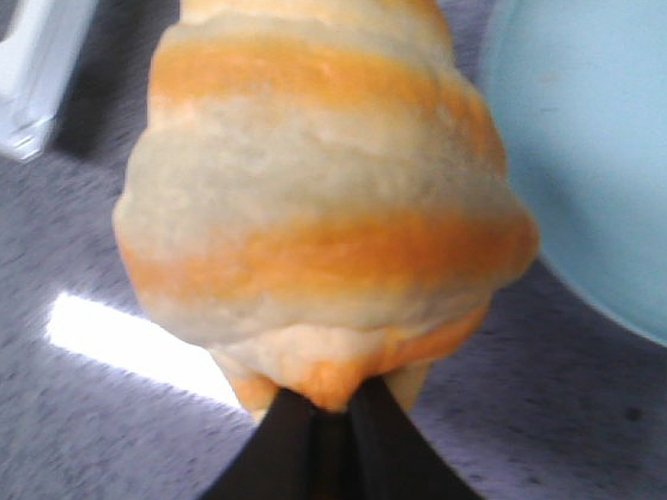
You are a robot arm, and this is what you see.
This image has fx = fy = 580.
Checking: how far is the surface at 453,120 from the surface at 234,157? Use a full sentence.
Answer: The estimated distance from the surface at 234,157 to the surface at 453,120 is 1.7in.
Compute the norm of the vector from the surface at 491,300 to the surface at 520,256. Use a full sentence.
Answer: Measured point to point, the surface at 491,300 and the surface at 520,256 are 5.4in apart.
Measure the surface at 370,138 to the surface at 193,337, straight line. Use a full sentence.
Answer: The direct distance between the surface at 370,138 and the surface at 193,337 works out to 1.9in.
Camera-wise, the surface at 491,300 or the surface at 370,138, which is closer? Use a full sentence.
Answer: Between the surface at 491,300 and the surface at 370,138, the one that comes first in depth is the surface at 370,138.
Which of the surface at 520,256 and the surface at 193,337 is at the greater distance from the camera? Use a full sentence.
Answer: As for the surface at 520,256 and the surface at 193,337, the farther away is the surface at 520,256.
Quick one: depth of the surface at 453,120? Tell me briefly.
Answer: The surface at 453,120 sits 4.5in from the camera.
